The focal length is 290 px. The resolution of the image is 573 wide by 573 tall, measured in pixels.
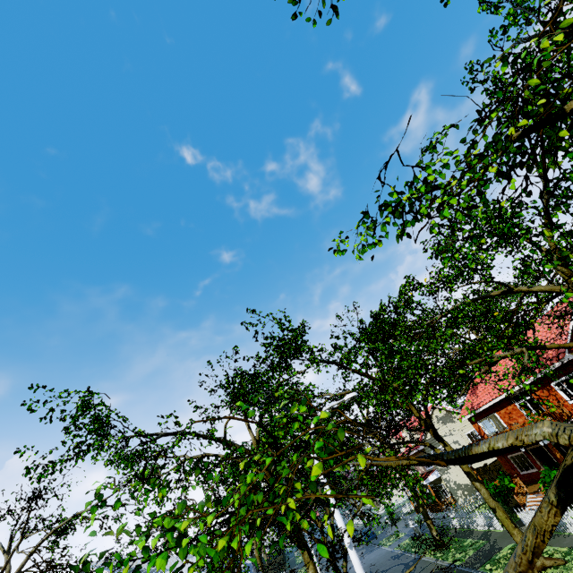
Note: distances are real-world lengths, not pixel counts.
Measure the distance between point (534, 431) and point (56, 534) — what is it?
33.6 metres

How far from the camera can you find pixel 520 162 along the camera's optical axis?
12.9 ft

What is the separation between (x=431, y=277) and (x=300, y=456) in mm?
11185

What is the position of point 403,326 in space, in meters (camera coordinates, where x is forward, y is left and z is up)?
(14.92, -6.09, -2.08)

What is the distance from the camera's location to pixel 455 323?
12.9 m

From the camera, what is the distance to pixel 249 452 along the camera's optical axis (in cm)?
1656

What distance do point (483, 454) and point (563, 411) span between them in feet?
80.2

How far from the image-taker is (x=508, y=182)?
13.4 feet

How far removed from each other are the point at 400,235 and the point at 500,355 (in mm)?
8054

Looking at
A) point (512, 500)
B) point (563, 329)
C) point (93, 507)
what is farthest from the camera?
point (512, 500)

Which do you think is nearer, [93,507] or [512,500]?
[93,507]

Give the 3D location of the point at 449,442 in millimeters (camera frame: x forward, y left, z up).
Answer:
(33469, -19088, -18251)

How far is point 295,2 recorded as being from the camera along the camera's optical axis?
5266 millimetres

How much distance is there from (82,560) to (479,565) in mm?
23608

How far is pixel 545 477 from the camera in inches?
676

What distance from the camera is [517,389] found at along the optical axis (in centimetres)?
2152

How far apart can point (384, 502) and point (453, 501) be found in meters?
20.5

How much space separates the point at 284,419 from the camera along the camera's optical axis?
4090 millimetres

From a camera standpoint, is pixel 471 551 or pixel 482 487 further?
pixel 471 551

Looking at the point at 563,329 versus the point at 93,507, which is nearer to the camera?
the point at 93,507

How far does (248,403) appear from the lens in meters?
15.5

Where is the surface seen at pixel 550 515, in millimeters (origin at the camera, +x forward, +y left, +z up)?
(1831, -1685, -1462)

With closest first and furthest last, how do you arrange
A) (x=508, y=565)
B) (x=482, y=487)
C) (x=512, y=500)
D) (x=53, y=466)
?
(x=508, y=565), (x=53, y=466), (x=482, y=487), (x=512, y=500)
